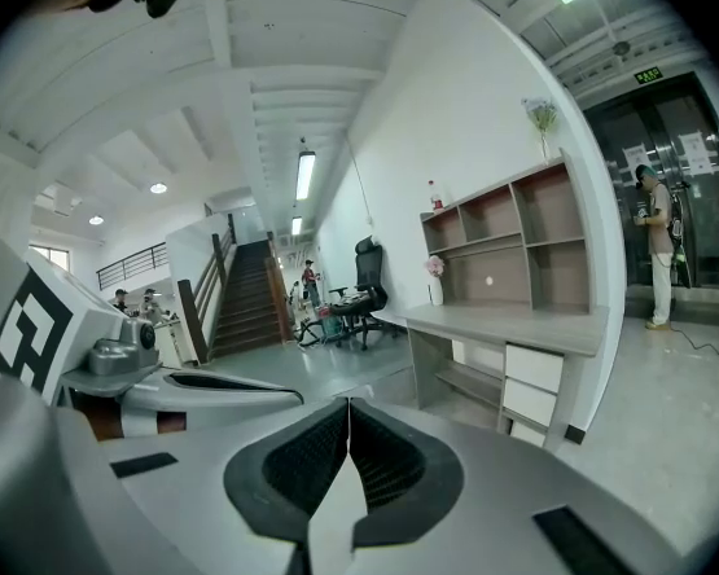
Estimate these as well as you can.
Camera-to-point <411, 185> range? Give it in meters. Digits only. 1.44
Camera-to-point <356, 189> range? Give it in meters. Digits only. 2.32
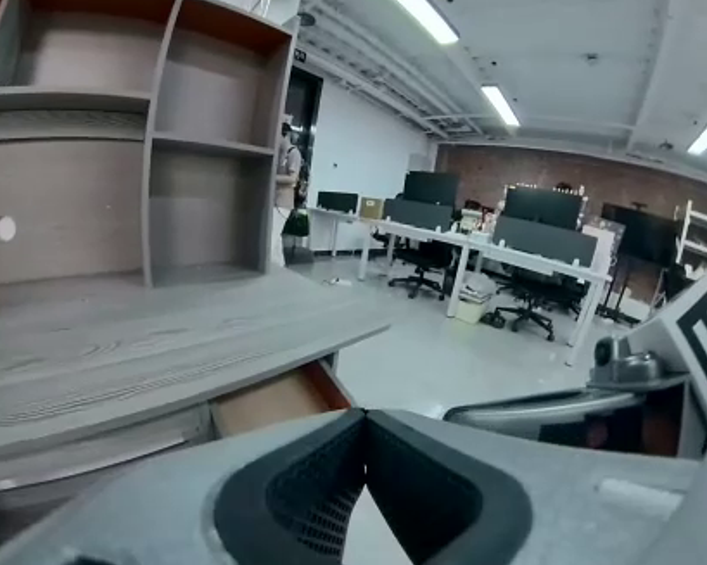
Camera-to-point <410, 323> range? Give it in meters. Digits only. 2.23
Camera-to-point <443, 154> range? Give it in meters. Digits only. 5.16
